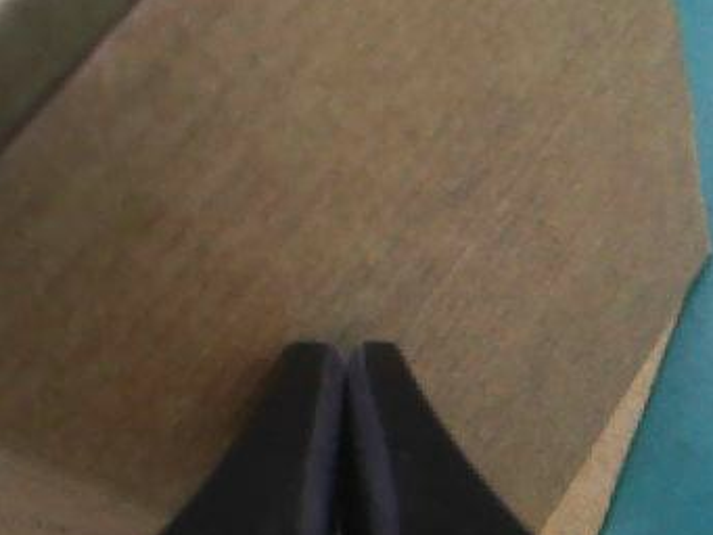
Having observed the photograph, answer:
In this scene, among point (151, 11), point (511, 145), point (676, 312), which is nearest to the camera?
point (151, 11)

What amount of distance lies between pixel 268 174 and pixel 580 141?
0.225 feet

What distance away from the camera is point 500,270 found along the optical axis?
0.157 metres

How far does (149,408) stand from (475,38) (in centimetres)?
5.4

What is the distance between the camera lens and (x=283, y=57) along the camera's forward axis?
9.3cm

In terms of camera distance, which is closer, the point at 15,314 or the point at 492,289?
the point at 15,314

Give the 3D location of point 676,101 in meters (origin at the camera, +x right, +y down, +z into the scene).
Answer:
(0.055, -0.029, 0.177)

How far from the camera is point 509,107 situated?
5.19 inches

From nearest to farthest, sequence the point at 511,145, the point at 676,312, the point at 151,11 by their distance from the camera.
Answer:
the point at 151,11, the point at 511,145, the point at 676,312

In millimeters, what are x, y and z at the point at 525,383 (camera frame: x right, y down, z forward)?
(31, 21, 192)

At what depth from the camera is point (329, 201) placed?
0.112 meters

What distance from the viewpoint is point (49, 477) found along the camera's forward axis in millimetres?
102

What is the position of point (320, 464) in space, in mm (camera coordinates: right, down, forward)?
(-3, 18, 96)

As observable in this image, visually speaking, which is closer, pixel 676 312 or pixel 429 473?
pixel 429 473

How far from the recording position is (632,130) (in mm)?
168

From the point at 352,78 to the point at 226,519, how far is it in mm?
44

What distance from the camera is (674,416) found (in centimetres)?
24.6

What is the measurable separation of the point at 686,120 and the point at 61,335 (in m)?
0.132

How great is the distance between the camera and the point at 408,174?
0.122 metres

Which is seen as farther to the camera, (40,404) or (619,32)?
(619,32)

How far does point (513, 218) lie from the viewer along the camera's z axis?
151 mm

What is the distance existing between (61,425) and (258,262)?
0.025 m

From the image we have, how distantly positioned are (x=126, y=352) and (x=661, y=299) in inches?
6.31
